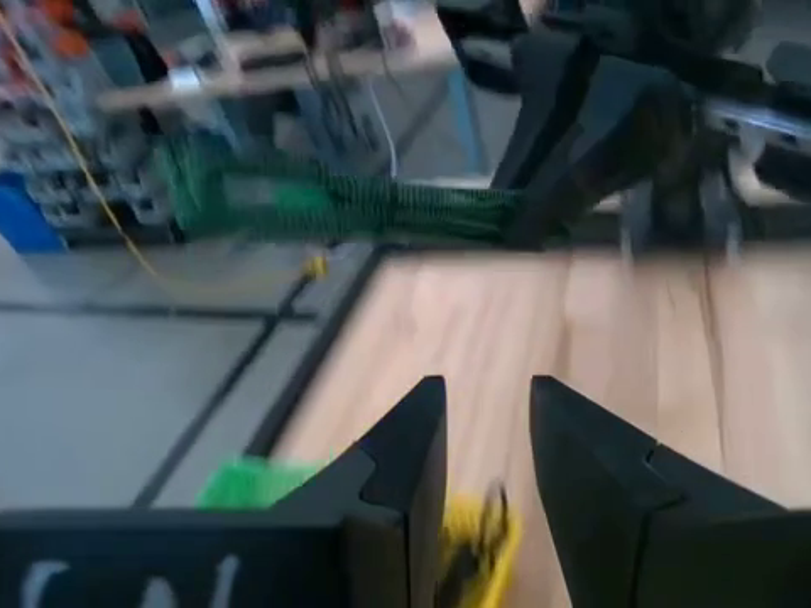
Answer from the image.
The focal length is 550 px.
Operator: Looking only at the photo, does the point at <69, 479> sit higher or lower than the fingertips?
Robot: Lower
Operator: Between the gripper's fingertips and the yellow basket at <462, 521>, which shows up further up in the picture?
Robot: The gripper's fingertips
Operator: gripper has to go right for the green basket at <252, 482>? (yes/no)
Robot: No
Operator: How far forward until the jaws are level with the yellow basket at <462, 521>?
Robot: 0.208 m
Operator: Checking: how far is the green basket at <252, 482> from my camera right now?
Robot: 0.447 m
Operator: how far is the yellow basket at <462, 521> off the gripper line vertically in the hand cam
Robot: Down: 0.211 m
